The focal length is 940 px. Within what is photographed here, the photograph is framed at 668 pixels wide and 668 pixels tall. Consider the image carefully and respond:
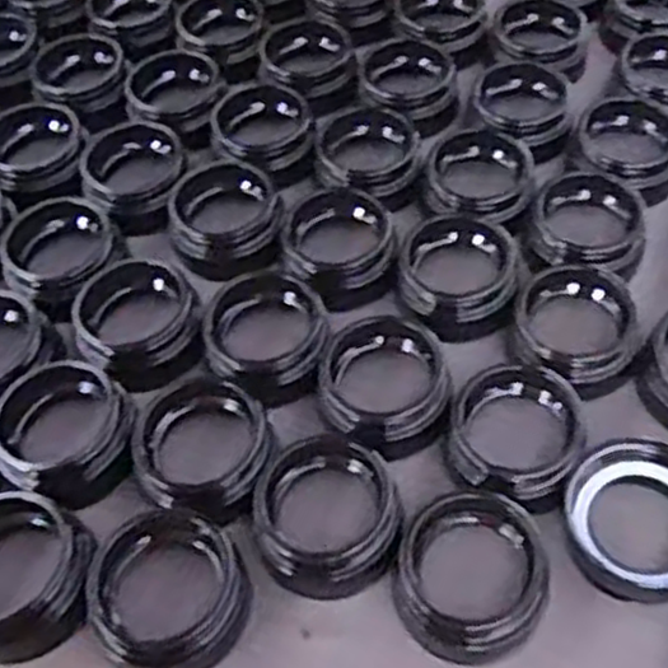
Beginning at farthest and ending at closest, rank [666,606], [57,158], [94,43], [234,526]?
[94,43], [57,158], [234,526], [666,606]

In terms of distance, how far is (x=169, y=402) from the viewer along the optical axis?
0.475m

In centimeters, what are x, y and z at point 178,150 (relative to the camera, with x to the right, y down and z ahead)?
(-9.3, -11.0, 56.7)

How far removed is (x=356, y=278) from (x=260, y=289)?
0.182ft

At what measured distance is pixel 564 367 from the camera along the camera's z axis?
477 mm

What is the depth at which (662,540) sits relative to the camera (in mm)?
437

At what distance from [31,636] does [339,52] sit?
391mm

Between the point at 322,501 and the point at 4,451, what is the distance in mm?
155

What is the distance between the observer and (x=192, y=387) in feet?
1.558

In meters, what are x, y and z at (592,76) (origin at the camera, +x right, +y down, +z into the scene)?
(0.179, -0.177, 0.631)

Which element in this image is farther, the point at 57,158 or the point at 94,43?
the point at 94,43

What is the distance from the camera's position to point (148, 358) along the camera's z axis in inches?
20.47

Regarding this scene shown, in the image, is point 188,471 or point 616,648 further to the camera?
point 188,471

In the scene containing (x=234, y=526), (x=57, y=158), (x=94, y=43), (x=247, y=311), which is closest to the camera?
(x=234, y=526)

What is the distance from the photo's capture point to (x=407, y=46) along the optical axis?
605 mm

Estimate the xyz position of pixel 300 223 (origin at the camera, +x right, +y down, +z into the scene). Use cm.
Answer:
(-1.9, -6.3, 53.6)

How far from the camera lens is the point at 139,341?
522mm

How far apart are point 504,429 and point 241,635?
0.155 m

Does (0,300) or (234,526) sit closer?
(234,526)

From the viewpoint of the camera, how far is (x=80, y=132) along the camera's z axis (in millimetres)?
589

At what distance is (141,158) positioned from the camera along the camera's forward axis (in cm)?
59.2

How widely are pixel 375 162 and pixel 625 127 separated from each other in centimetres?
15.4

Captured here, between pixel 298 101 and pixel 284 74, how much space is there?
58mm
